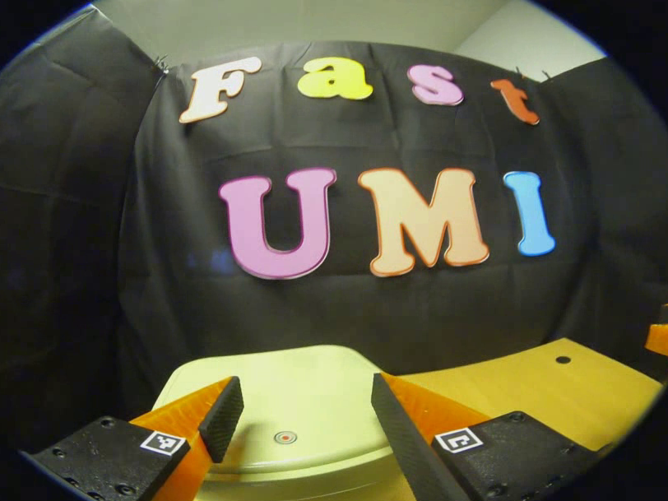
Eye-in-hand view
- i need the depth for pixel (216, 132)
- 53.0 cm
- At what distance from the camera does pixel (472, 134) appear?
- 49.9 cm
- Let me check the distance from pixel (480, 239) to pixel (90, 222).
- 92.1 cm
